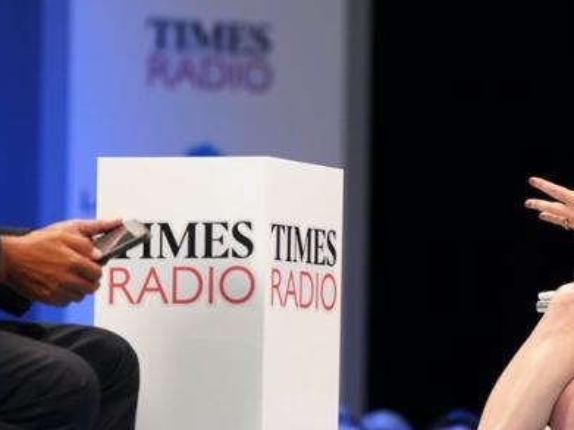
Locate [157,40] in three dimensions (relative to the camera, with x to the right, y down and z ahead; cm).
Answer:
(-47, -64, 1578)

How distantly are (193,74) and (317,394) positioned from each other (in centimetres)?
874

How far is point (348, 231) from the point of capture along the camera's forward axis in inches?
651

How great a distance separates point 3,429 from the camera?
243 inches

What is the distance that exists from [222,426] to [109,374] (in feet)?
1.14

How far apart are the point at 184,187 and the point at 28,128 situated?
339 inches

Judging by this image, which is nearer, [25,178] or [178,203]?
[178,203]

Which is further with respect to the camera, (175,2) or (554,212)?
(175,2)

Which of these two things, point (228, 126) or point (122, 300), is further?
point (228, 126)

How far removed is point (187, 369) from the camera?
23.1 feet

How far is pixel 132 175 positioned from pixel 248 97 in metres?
8.96

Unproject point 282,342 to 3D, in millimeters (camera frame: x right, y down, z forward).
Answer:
(-7, 209, 7018)

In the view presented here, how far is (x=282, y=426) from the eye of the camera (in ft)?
22.9

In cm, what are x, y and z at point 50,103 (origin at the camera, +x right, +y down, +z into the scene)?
(-85, -40, 1551)

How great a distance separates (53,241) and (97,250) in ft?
0.36

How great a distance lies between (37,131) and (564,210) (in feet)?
27.3

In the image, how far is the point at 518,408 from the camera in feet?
22.8

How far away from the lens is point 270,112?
636 inches

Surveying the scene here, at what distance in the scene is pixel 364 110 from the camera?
16.7m

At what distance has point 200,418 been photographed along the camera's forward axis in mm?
7001

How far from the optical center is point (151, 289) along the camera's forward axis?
712cm
